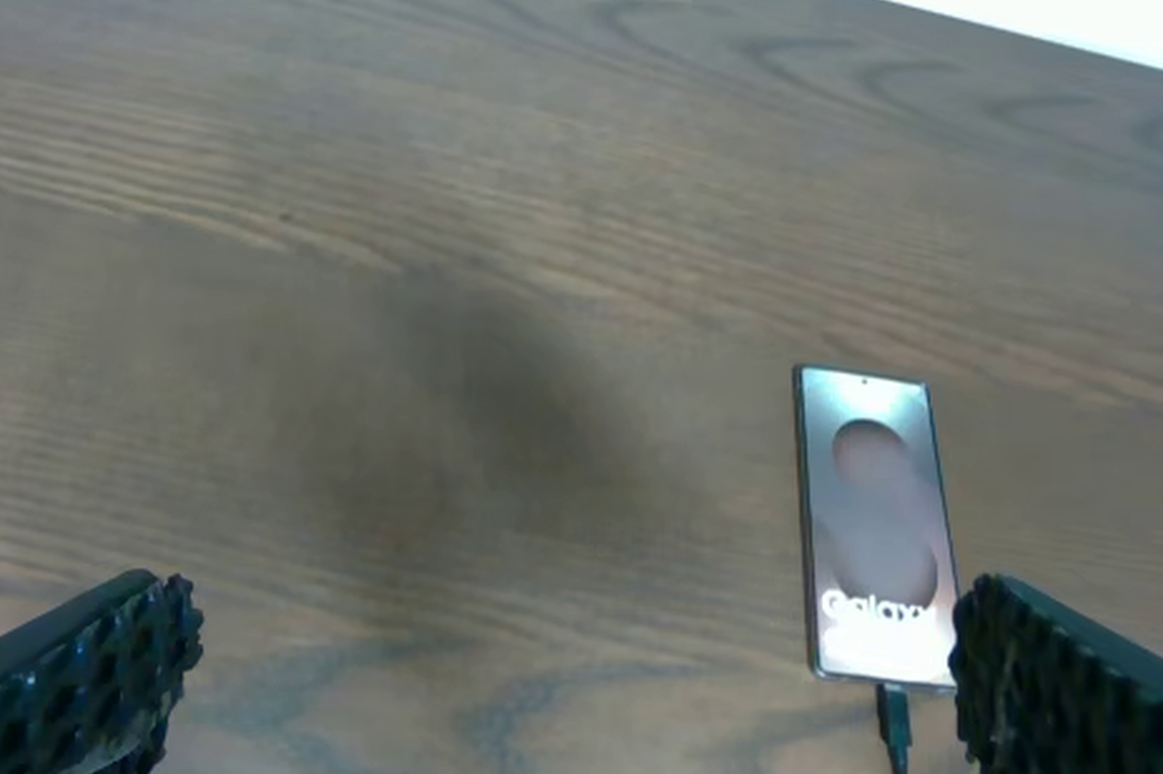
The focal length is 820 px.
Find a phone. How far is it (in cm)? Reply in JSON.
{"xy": [878, 547], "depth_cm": 40.3}
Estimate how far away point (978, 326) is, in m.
0.498
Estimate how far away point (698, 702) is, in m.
0.355
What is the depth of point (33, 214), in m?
0.406
